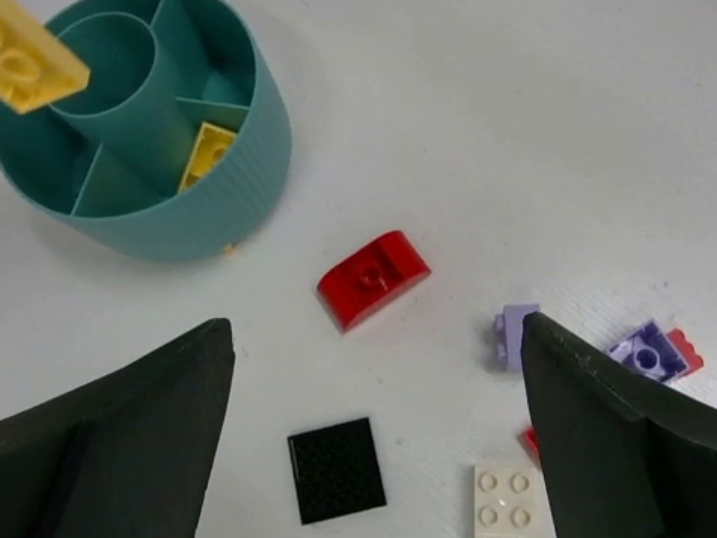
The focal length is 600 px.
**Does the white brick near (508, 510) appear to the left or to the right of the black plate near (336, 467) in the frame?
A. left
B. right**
B. right

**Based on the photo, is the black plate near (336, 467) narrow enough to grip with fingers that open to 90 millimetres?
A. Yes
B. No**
A. Yes

